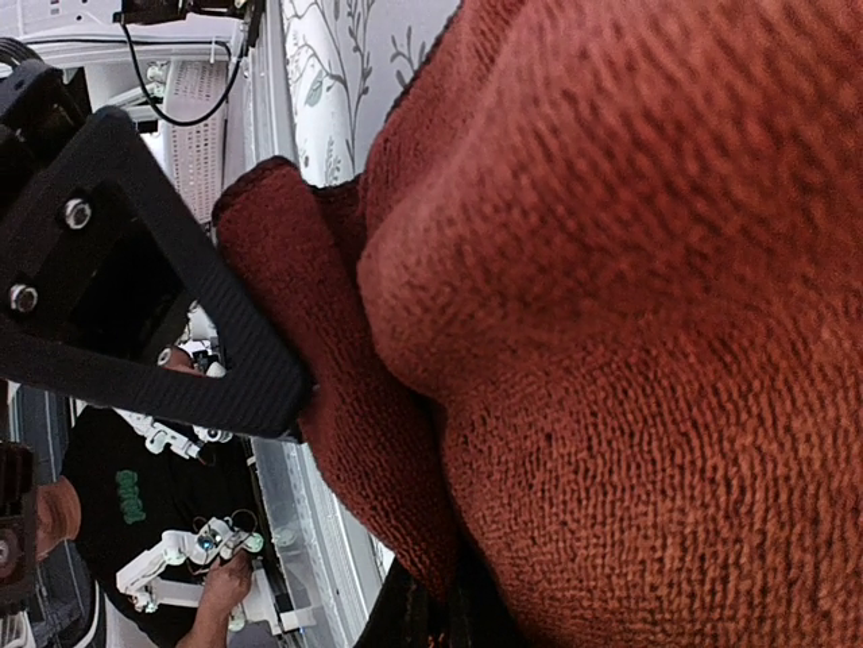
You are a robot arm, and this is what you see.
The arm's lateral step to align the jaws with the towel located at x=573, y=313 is 1.6 centimetres to the right.
